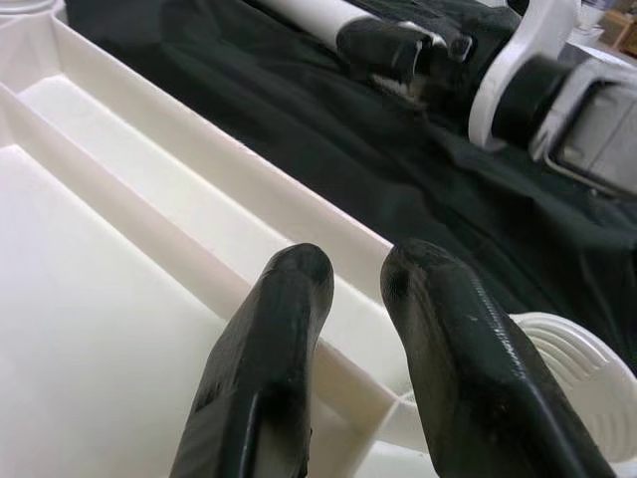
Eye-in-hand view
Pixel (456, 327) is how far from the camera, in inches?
The depth is 2.5 inches.

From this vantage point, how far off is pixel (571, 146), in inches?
Approximately 7.8 inches.

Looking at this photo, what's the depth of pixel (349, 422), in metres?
I'd say 0.128 metres.

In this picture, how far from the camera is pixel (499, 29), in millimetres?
Its depth is about 211 millimetres.

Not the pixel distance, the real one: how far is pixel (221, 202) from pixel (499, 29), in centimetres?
16.8 centimetres

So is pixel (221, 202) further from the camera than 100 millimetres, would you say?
Yes

